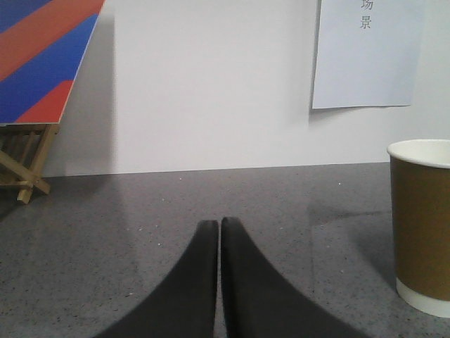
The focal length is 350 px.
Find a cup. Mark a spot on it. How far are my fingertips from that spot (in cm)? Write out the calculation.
Where the fingertips would meet: pixel (217, 240), depth ~ 12.0 cm
Cup: pixel (419, 161), depth ~ 25.5 cm
Ahead = object depth - fingertip depth = 25.5 - 12.0 = 13.5 cm
Right of the fingertips ~ 14.8 cm
Down from the fingertips ~ -2.5 cm
Distance = sqrt(ahead**2 + right**2 + down**2) = sqrt(13.5**2 + 14.8**2 + (-2.5)**2) = 20.2 cm
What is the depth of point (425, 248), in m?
0.271
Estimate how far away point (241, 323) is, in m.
0.064
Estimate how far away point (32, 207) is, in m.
0.538
